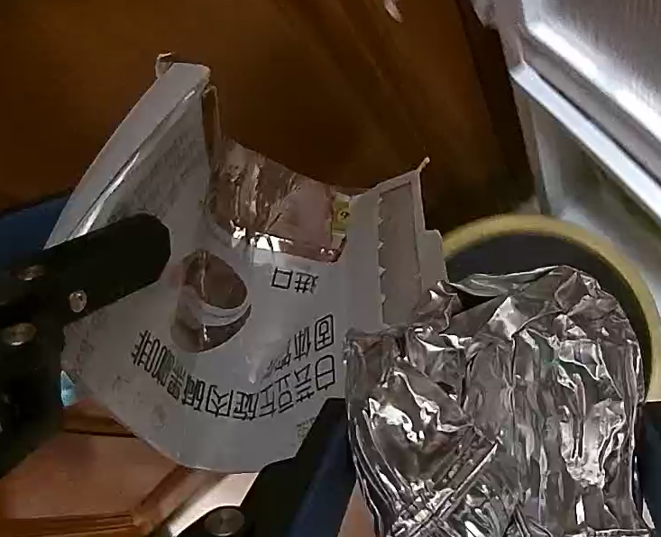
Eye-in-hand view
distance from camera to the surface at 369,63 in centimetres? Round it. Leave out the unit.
37
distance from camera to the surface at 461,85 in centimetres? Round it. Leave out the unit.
43
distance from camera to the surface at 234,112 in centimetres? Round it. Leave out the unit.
34
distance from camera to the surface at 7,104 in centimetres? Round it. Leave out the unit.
24
